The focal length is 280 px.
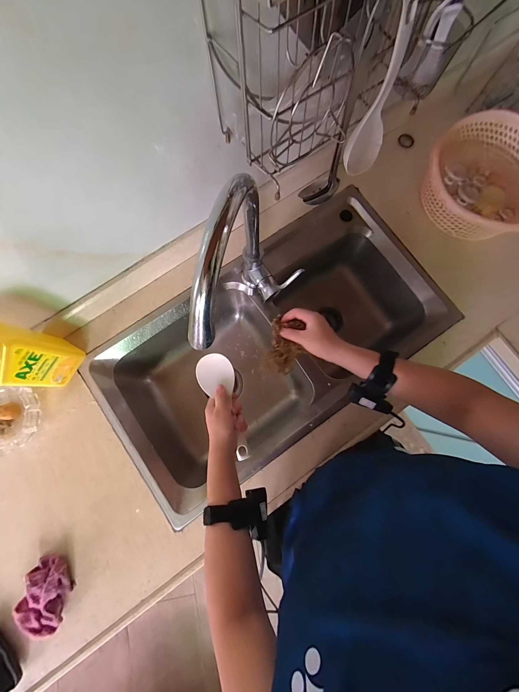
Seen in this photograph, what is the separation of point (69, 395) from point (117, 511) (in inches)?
9.82

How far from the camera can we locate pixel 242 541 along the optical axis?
379 mm

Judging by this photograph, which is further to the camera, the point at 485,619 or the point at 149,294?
the point at 149,294

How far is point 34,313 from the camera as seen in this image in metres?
0.50

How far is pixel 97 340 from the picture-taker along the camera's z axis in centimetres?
58.7

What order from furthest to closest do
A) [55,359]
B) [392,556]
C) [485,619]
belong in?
[55,359] > [392,556] > [485,619]

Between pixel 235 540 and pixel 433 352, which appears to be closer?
pixel 235 540

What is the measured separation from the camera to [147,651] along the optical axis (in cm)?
119.9

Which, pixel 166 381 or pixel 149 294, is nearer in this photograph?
pixel 149 294

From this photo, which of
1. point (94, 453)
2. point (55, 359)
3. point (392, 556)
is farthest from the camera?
point (94, 453)

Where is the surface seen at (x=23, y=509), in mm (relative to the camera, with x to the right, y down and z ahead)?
(-445, 309, 527)

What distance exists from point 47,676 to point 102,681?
1.11 m

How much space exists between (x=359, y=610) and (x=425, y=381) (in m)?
0.29

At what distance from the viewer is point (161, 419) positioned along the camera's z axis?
70.4 centimetres

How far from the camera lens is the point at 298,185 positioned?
0.64 m

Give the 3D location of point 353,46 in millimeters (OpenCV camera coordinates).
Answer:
(100, -318, 296)

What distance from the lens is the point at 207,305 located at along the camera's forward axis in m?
0.28

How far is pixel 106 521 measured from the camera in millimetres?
536

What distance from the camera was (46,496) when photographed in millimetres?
537

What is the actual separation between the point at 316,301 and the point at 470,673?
708mm

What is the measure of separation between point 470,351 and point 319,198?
0.45 m

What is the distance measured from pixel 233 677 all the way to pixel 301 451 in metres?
0.33

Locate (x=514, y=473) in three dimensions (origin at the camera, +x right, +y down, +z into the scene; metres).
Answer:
(0.189, 0.094, 0.207)
